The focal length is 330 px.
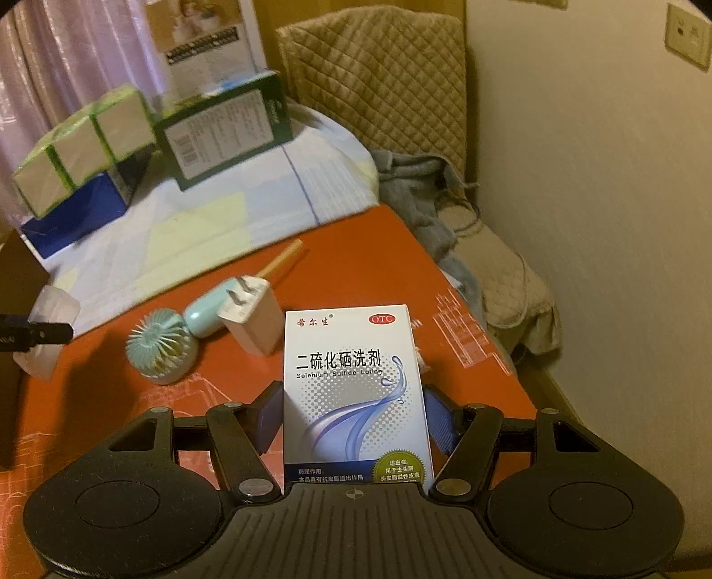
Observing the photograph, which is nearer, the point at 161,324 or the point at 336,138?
the point at 161,324

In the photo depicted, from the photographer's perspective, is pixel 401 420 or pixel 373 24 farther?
pixel 373 24

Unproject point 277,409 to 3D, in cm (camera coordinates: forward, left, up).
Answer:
(11.7, 2.9, -4.4)

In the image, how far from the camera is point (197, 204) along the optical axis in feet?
1.409

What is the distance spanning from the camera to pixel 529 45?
0.496 metres

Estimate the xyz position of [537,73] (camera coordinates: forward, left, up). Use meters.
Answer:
(0.520, -0.375, 0.458)

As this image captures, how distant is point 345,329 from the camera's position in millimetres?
146

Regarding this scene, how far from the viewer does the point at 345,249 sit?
33.5 cm

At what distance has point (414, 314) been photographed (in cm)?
27.5

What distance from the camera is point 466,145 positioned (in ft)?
2.808

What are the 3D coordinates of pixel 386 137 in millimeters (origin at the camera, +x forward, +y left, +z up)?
(715, -69, 347)

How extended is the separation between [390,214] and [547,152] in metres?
0.501

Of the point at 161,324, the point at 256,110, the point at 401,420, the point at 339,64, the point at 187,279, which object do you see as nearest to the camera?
the point at 401,420

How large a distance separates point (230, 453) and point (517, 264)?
76.1 cm

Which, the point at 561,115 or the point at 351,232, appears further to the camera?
the point at 561,115

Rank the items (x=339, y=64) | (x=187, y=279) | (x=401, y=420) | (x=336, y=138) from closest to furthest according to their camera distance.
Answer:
(x=401, y=420)
(x=187, y=279)
(x=336, y=138)
(x=339, y=64)

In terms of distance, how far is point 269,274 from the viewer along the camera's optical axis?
11.99 inches

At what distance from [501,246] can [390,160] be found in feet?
1.074

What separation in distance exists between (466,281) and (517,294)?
127 mm

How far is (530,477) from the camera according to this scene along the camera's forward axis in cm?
5.4

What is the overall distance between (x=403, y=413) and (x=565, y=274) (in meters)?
0.750

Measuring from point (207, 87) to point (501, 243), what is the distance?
2.282 feet

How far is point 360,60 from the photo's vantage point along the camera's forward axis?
0.575m
